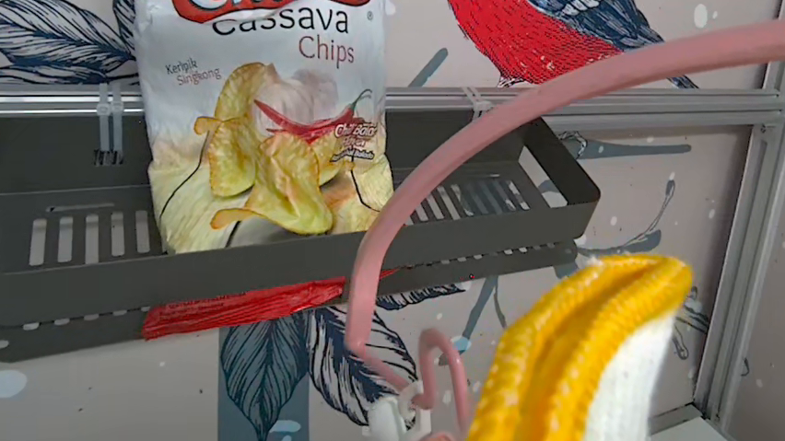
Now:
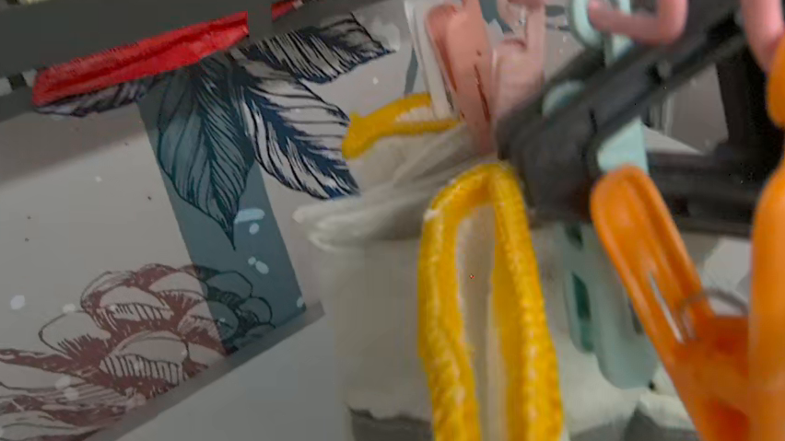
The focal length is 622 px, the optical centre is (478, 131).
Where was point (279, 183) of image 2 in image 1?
[323, 400]
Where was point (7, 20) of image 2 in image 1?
[145, 266]
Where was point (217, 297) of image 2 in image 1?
out of view
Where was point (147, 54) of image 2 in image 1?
[250, 302]
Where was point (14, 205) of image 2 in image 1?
[81, 374]
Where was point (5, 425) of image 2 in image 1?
out of view
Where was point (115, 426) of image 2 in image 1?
out of view
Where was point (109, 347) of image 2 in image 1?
out of view
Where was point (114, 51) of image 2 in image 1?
[223, 298]
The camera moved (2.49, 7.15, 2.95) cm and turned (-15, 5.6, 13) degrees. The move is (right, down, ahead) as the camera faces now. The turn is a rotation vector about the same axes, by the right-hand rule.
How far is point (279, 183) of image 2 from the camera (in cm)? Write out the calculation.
Same point in image 1: (323, 400)
Lens distortion: small, but non-square pixels can throw off triangulation
Estimated depth ≈ 62.3 cm
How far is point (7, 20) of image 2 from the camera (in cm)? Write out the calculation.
Same point in image 1: (145, 266)
Lens distortion: small, but non-square pixels can throw off triangulation
Estimated depth ≈ 29.0 cm
